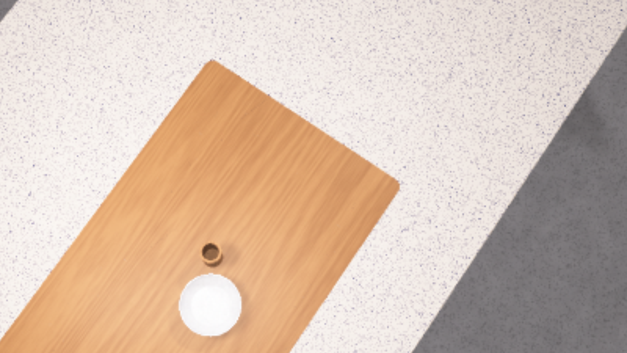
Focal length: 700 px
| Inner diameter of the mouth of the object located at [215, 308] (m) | 0.098 |
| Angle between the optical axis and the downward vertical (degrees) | 15 |
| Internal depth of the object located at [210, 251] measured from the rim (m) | 0.060 |
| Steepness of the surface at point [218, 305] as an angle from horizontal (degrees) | 0 |
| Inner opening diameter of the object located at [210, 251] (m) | 0.028 |
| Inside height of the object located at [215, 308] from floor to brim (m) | 0.029 |
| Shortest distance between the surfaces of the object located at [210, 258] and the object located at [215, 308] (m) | 0.015 |
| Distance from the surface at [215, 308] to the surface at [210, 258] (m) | 0.085 |
